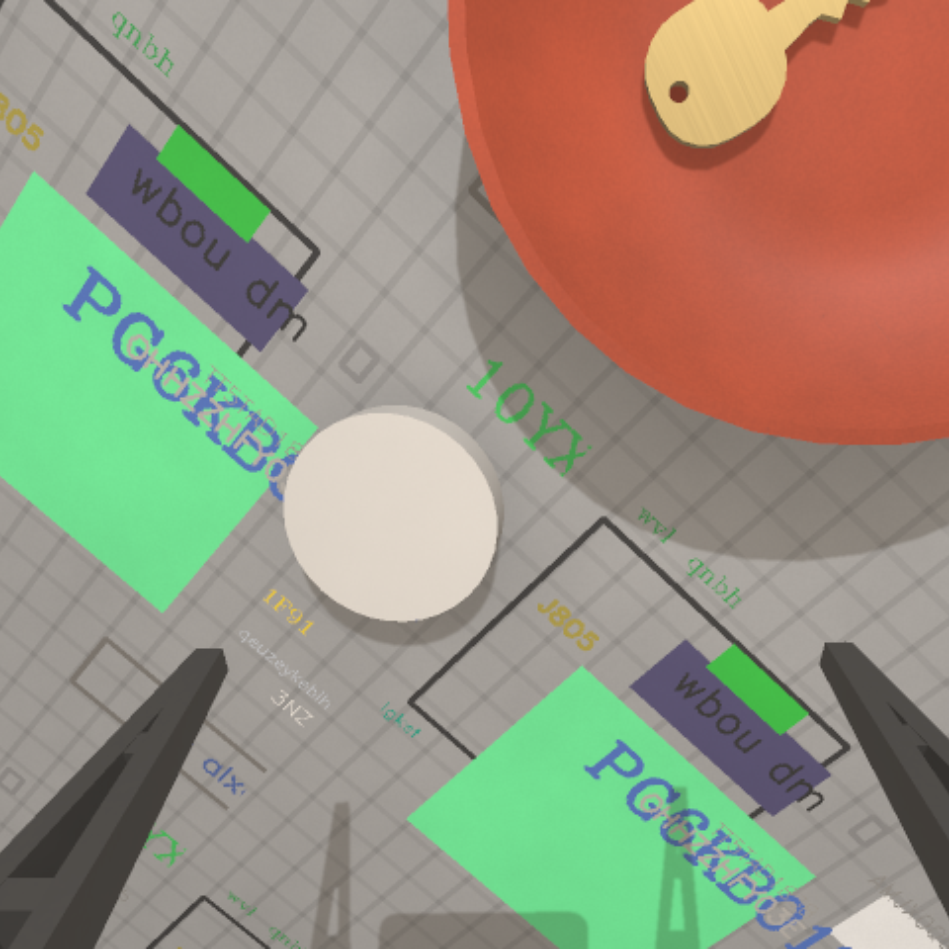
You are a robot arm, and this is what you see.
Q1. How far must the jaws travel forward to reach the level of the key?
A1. around 3.1 inches

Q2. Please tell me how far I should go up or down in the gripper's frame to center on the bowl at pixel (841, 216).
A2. 2.0 inches up

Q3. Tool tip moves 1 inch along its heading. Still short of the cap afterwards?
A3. yes

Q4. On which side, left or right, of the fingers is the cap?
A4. left

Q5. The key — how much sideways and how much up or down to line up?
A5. 1.6 inches to the right, 3.1 inches up

